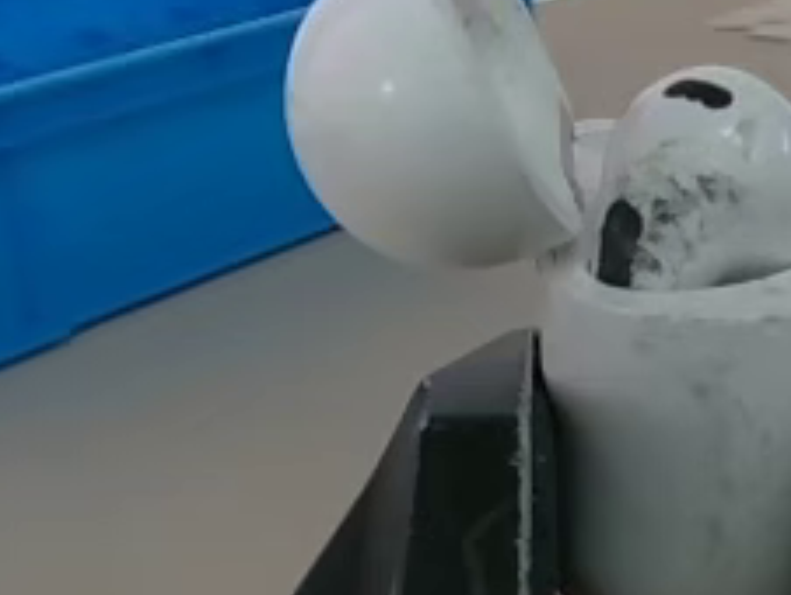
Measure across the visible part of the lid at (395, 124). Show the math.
Real size ≈ 1.7 cm
Edges: (303, 171), (544, 50)
Size in the image = sqrt((544 - 303)^2 + (171 - 50)^2) = 270 px
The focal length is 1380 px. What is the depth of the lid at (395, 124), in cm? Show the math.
Distance from the camera = focal length * real size / size in the image = 1380 * 1.7 / 270 = 8.7 cm
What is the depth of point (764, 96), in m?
0.082
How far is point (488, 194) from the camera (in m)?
0.081
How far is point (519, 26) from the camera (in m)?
0.086
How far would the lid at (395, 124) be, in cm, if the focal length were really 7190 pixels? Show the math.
Distance from the camera = focal length * real size / size in the image = 7190 * 1.7 / 270 = 45.3 cm
